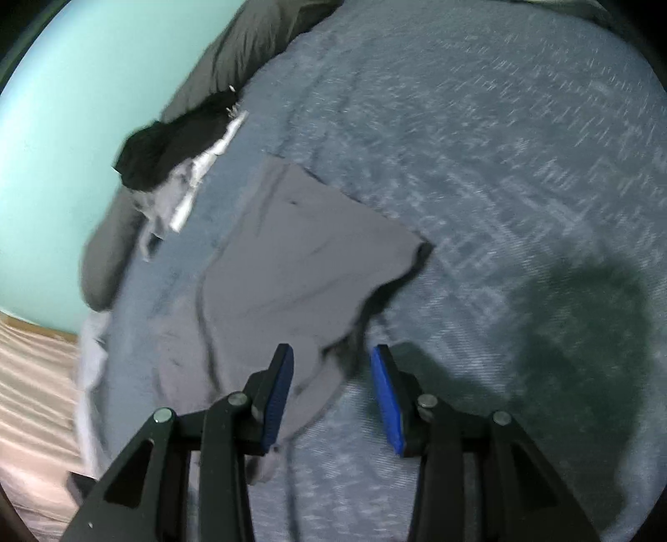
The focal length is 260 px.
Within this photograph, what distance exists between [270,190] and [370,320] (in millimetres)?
180

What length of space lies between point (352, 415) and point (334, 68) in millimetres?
425

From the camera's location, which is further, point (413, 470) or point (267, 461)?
point (267, 461)

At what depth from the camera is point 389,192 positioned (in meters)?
0.161

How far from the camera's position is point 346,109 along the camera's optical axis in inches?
8.77

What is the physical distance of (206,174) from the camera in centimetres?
45.9

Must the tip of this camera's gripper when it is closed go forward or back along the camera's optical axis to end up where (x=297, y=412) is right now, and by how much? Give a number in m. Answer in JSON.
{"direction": "forward", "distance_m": 0.024}

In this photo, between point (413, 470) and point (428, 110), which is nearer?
point (413, 470)

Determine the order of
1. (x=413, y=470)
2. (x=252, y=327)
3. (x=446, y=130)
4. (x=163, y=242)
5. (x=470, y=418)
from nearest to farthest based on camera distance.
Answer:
(x=470, y=418) < (x=413, y=470) < (x=446, y=130) < (x=252, y=327) < (x=163, y=242)

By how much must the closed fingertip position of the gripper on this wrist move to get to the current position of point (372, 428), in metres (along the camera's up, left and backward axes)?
(-0.038, -0.020, 0.010)

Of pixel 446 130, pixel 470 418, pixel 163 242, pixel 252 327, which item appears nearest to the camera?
pixel 470 418

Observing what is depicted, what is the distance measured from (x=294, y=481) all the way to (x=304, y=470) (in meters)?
0.014

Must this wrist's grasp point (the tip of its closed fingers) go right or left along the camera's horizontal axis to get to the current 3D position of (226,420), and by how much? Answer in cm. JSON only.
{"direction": "left", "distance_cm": 3.3}

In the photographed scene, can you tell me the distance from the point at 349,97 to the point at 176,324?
0.365 metres

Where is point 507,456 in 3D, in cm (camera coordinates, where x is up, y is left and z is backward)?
(-4.9, -5.1, -4.9)

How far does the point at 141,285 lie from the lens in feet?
1.828

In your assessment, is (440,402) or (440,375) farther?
(440,375)

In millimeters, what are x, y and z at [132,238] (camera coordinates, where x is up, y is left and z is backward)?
(188, 779, -762)

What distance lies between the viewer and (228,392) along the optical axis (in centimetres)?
19.8

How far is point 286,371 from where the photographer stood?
0.106 metres

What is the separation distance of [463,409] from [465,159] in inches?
5.55

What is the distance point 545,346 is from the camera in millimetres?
78

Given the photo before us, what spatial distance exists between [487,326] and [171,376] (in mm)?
365

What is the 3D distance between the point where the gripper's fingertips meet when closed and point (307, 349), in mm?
37

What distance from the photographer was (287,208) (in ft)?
0.721

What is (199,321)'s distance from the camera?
0.254 metres

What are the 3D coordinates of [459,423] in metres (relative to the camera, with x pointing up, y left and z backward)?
(-0.047, -0.043, -0.071)
